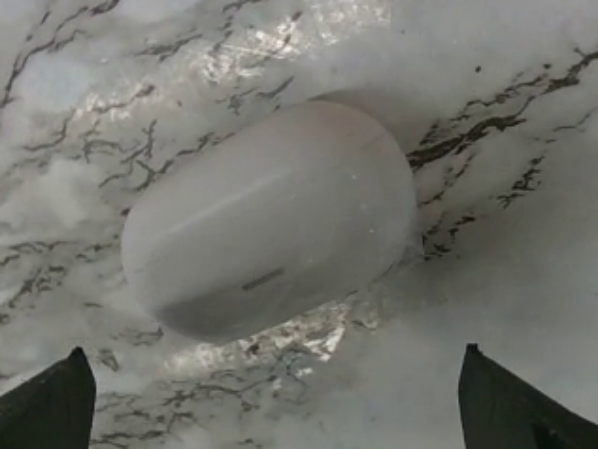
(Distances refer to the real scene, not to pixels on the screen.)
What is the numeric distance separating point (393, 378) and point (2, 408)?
3.61 inches

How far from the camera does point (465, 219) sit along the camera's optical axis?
0.16m

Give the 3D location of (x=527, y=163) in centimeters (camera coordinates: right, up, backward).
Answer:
(4.7, 1.2, -15.2)

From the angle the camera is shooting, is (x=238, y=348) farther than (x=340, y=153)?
Yes

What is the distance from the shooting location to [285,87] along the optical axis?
162mm

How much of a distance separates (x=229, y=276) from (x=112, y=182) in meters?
0.05

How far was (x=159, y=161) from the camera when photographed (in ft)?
0.58

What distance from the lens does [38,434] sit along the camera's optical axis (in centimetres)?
11.8

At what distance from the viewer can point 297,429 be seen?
0.613 feet

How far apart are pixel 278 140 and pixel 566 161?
58mm

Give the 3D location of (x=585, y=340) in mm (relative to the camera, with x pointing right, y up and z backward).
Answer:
(63, -25, -159)

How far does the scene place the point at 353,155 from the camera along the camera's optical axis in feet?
0.46

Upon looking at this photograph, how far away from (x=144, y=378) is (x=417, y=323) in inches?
2.99

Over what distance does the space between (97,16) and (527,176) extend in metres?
0.10

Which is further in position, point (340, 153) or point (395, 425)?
point (395, 425)

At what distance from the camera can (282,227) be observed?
0.474 feet

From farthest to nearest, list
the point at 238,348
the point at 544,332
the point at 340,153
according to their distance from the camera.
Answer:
the point at 238,348, the point at 544,332, the point at 340,153

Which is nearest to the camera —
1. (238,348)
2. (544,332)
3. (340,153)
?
(340,153)

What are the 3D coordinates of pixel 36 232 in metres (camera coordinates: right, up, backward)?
(-0.068, -0.002, -0.192)

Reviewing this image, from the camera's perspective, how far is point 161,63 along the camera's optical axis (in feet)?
0.55

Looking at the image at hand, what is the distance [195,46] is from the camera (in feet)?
0.54

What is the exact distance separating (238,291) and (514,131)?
6.5 cm
